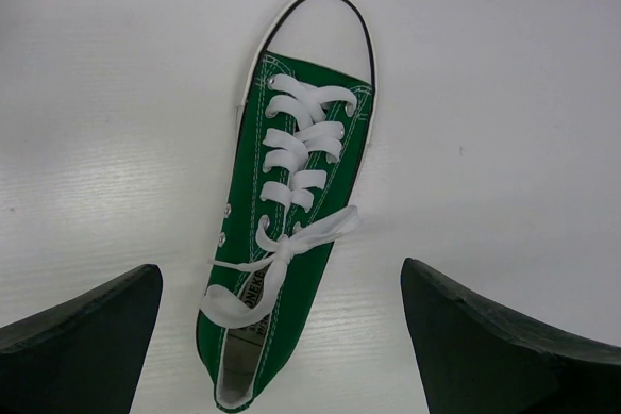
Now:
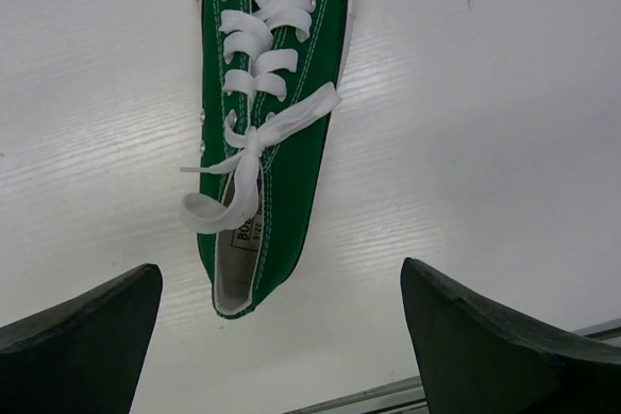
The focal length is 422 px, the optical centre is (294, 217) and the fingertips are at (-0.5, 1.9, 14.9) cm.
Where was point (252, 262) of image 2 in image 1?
[255, 356]
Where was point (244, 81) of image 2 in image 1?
[283, 193]
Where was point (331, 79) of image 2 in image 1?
[345, 197]
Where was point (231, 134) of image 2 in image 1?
[264, 238]
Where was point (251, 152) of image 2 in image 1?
[282, 259]
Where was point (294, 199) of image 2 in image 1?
[299, 300]
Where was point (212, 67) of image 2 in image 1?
[245, 170]
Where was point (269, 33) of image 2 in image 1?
[307, 154]
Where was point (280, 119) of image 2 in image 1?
[309, 232]
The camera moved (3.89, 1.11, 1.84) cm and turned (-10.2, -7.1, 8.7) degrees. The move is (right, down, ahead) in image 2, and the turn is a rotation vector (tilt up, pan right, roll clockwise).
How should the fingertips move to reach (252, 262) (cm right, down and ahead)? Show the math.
Same point in image 1: (255, 356)
Lens distortion: small
With the camera's turn undone = (255, 356) rotated by (10.2, 7.1, -8.7) degrees = (323, 277)
Disparity in x = 323 − 252 = 71 px
Pixels from centre = 323 − 294 = 29 px
Depth = (focal length × move right − pixels from centre × move ahead) / disparity = (422 × 3.89 − 29 × 1.84) / 71 = (1641.58 − 53.36) / 71 = 1588.22 / 71 = 22.4 cm
Right of the camera = (x − centre x) × depth / focal length = (252 − 294) × 22.4 / 422 = -2.2 cm
Down from the camera = (y − centre y) × depth / focal length = (262 − 217) × 22.4 / 422 = 2.4 cm
Offset = (right, down, depth) − fingertips = (-2.2, 2.4, 22.4) − (-0.5, 1.9, 14.9) = (-1.7, 0.5, 7.5) cm
Between the fingers? no
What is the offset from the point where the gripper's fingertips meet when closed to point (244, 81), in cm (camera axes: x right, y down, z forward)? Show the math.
Same point in image 1: (283, 193)
Lens distortion: small
With the camera's turn undone = (283, 193) rotated by (10.2, 7.1, -8.7) degrees = (326, 114)
Disparity in x = 326 − 244 = 82 px
Pixels from centre = 326 − 294 = 32 px
Depth = (focal length × move right − pixels from centre × move ahead) / disparity = (422 × 3.89 − 32 × 1.84) / 82 = (1641.58 − 58.88) / 82 = 1582.7 / 82 = 19.3 cm
Right of the camera = (x − centre x) × depth / focal length = (244 − 294) × 19.3 / 422 = -2.3 cm
Down from the camera = (y − centre y) × depth / focal length = (81 − 217) × 19.3 / 422 = -6.2 cm
Offset = (right, down, depth) − fingertips = (-2.3, -6.2, 19.3) − (-0.5, 1.9, 14.9) = (-1.8, -8.1, 4.4) cm
Between the fingers? no
